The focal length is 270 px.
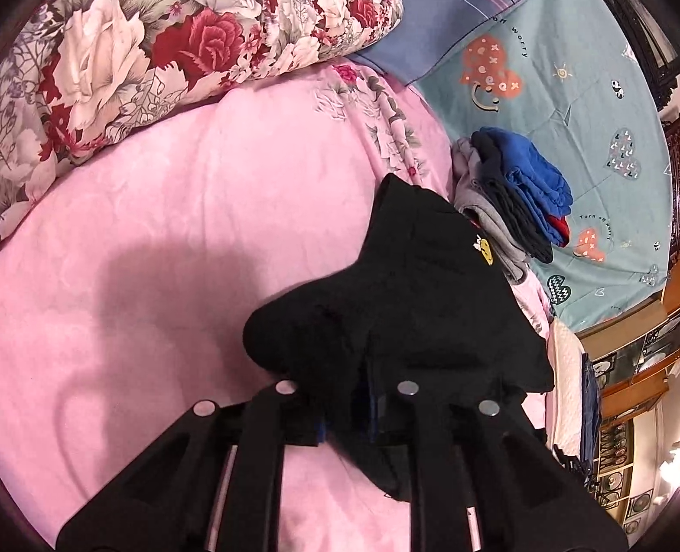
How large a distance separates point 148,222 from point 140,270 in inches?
1.20

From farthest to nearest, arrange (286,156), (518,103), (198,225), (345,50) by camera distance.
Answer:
(518,103), (345,50), (286,156), (198,225)

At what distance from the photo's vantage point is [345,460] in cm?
13.9

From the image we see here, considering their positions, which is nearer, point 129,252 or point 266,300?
point 129,252

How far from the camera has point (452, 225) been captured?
312 millimetres

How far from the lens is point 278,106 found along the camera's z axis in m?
0.23

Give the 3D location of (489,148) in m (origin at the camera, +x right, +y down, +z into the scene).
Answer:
(0.259, -0.220, 0.373)

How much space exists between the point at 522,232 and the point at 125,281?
52.0 cm

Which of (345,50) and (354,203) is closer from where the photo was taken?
(354,203)

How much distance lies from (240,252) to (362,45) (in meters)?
0.40

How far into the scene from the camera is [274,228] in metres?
0.18

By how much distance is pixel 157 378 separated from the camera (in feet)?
0.33

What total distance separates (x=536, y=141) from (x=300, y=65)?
557 millimetres

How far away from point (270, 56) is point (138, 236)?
0.622 feet

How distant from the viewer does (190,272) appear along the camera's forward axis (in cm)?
13.4

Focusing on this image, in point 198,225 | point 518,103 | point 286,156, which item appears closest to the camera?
point 198,225

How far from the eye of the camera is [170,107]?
5.36 inches

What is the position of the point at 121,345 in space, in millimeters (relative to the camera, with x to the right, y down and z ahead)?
(-106, 35, 94)

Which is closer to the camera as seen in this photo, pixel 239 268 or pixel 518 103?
pixel 239 268

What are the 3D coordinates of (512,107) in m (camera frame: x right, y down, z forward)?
(0.386, -0.374, 0.415)

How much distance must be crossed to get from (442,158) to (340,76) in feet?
0.77

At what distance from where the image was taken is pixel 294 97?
0.25 m

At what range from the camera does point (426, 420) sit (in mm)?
64
